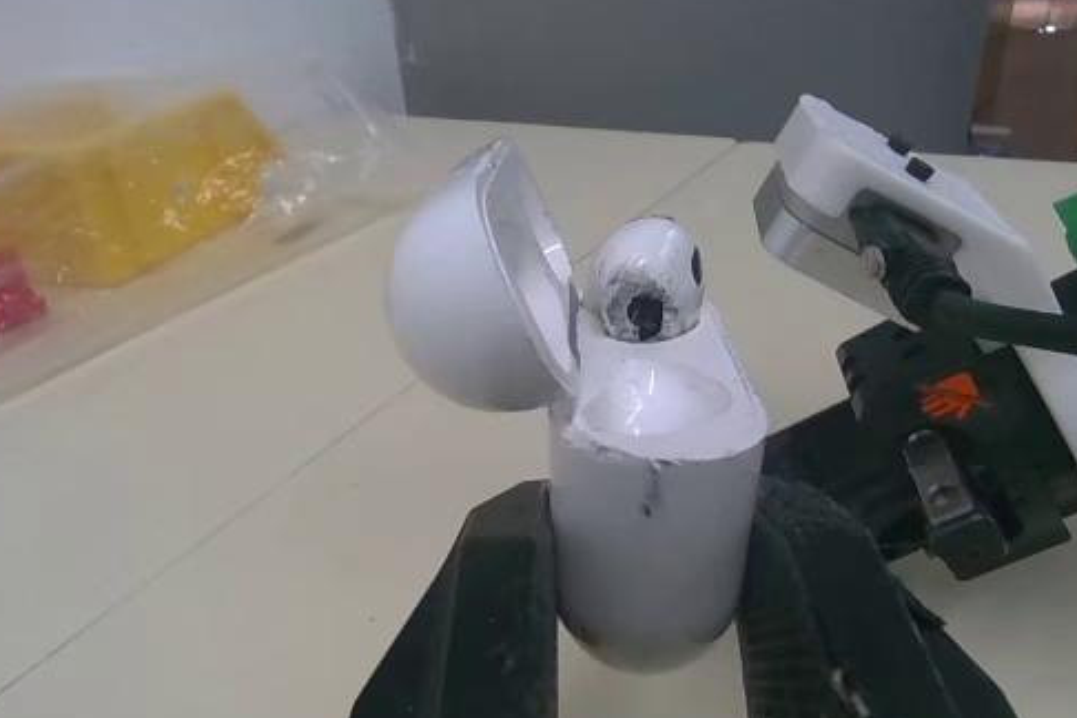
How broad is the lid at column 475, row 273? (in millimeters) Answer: 18 millimeters
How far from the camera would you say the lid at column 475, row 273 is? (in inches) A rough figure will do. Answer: 3 inches
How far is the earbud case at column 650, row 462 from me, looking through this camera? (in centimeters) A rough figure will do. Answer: 7 centimeters
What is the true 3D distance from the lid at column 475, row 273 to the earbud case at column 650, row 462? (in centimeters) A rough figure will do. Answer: 2 centimeters
